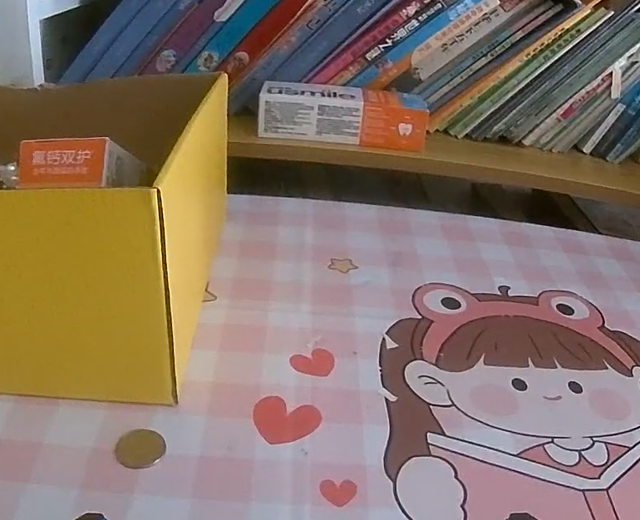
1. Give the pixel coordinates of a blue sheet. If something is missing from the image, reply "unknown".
unknown
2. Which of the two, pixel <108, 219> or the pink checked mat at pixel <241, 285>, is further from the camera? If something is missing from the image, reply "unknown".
The pink checked mat at pixel <241, 285> is more distant.
